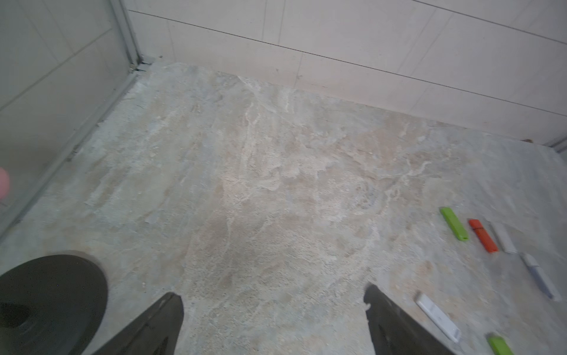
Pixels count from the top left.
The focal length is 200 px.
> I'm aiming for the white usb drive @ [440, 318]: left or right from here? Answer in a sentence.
Pretty sure it's right.
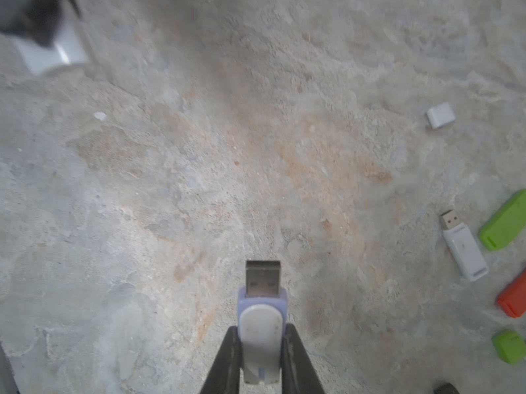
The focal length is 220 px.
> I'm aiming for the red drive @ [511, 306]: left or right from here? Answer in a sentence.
Pretty sure it's right.
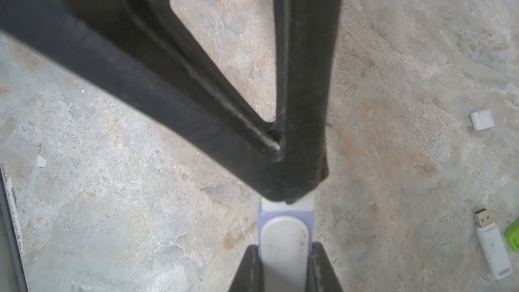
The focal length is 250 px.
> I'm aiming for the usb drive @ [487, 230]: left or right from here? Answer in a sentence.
Pretty sure it's right.
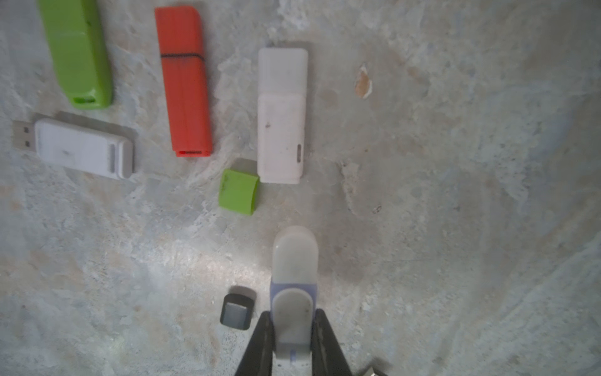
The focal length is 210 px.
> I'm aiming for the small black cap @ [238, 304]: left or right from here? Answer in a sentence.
Pretty sure it's left.
